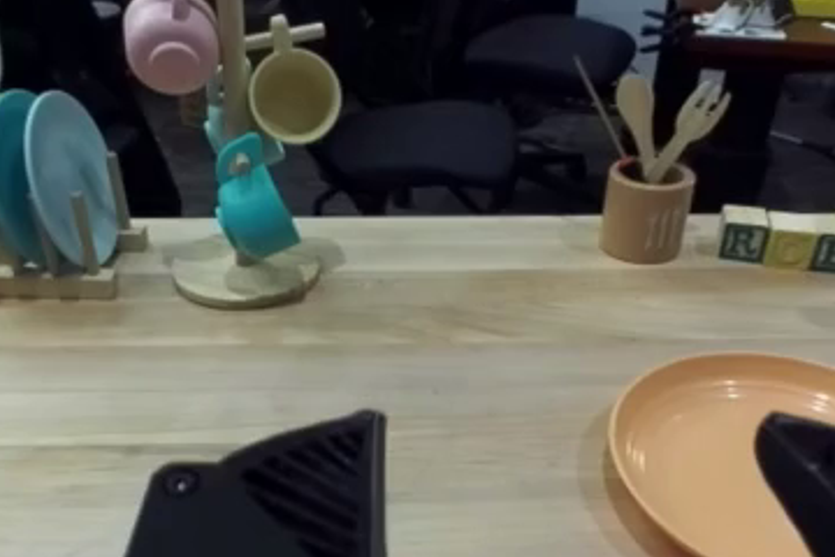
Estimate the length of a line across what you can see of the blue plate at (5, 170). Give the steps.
Actual size ≈ 9.8 cm
Edge pixels: (7, 91), (14, 249)
Size in pixels = sqrt((14 - 7)^2 + (249 - 91)^2) = 158 px
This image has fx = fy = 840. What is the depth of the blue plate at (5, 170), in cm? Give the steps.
Depth = focal length * actual size / size in pixels = 840 * 9.8 / 158 = 52.1 cm
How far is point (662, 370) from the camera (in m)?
0.463
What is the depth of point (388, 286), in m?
0.584
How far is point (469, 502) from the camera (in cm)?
41.4
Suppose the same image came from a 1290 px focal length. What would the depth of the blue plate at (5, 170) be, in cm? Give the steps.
Depth = focal length * actual size / size in pixels = 1290 * 9.8 / 158 = 80.0 cm
